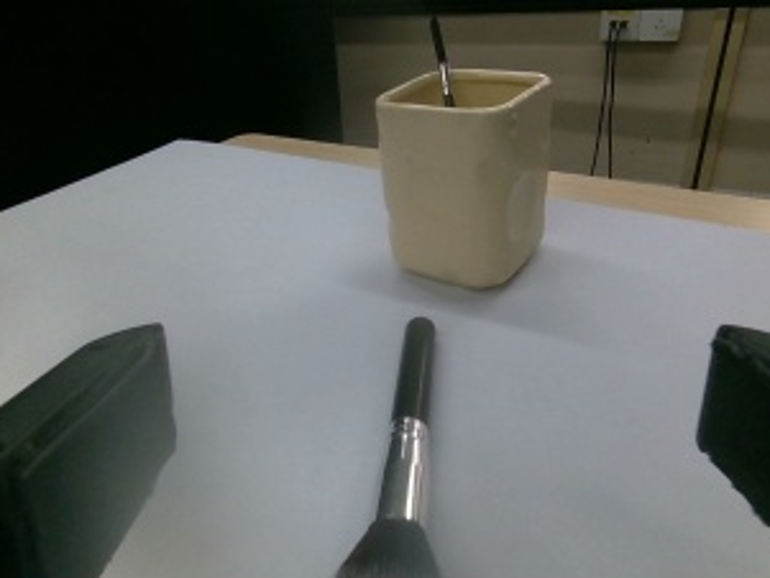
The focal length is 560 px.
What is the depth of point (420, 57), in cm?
156.7
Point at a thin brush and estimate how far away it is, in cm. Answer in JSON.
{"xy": [436, 34], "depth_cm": 34.2}
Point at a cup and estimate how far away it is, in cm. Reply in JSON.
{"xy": [464, 152], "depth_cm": 28.2}
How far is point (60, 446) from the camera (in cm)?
6.1
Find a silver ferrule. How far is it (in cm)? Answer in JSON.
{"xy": [402, 497], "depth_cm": 20.0}
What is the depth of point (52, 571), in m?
0.060
